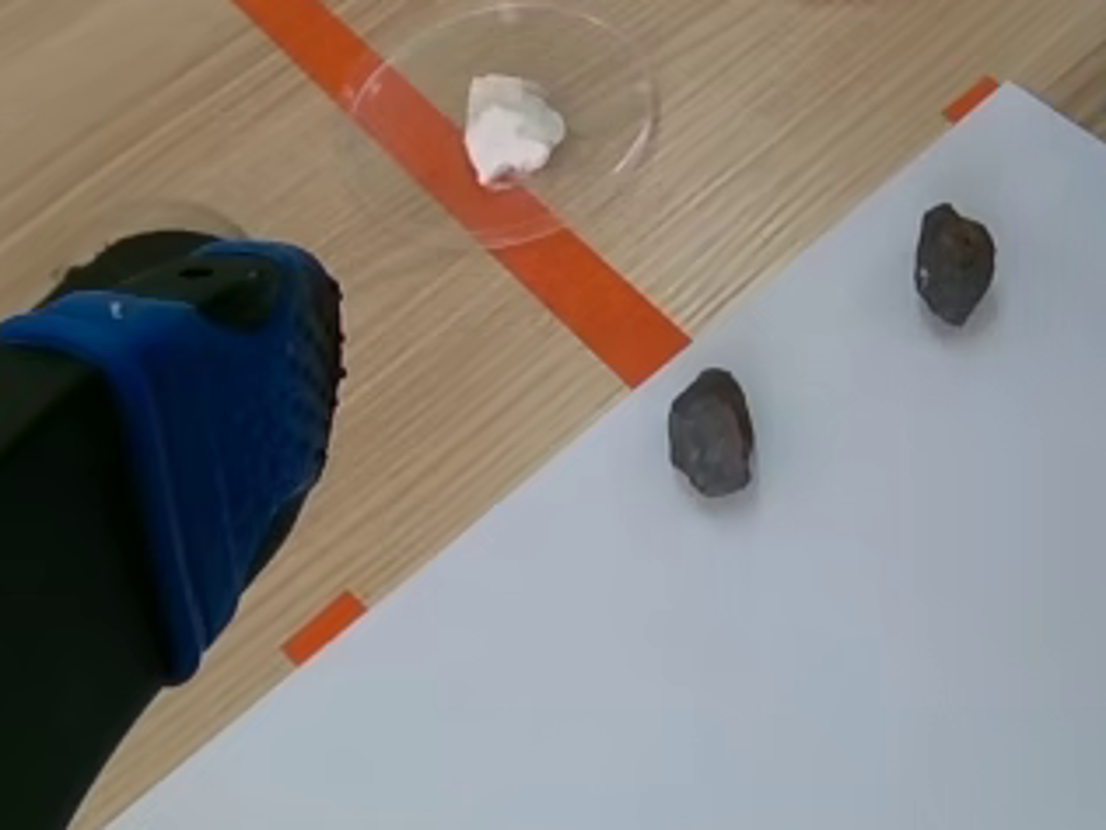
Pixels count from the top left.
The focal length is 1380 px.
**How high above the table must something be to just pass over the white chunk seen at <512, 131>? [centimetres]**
1.8 cm

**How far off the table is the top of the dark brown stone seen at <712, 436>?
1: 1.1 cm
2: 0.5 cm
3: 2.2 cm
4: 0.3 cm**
3: 2.2 cm

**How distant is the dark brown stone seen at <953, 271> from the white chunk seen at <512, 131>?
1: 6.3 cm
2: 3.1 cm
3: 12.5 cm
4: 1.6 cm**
3: 12.5 cm

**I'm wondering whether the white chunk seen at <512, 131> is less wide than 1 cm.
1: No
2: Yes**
1: No

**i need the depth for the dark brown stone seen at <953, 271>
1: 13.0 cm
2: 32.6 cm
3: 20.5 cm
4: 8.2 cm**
2: 32.6 cm

